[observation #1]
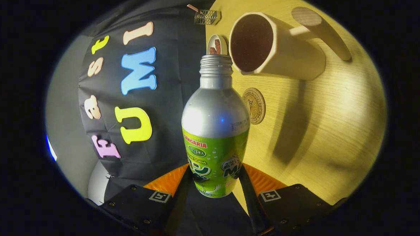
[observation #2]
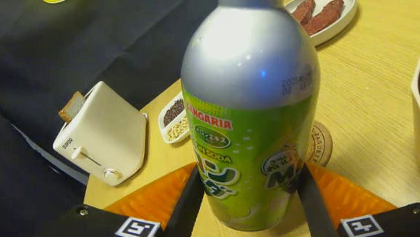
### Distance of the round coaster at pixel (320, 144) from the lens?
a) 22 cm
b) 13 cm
a

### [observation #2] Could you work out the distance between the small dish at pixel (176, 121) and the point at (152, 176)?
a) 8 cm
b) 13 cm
b

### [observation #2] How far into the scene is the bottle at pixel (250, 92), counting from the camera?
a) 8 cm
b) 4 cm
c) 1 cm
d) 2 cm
a

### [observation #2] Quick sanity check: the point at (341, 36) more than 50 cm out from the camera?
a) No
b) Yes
a

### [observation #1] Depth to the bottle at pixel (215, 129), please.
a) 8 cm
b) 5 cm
a

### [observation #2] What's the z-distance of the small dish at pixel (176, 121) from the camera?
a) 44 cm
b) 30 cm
a

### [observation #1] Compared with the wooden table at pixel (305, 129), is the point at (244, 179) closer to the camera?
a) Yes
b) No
a

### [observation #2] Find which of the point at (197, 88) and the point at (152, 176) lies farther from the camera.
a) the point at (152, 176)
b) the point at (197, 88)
a

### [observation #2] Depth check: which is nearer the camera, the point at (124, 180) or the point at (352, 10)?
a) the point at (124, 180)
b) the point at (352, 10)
b

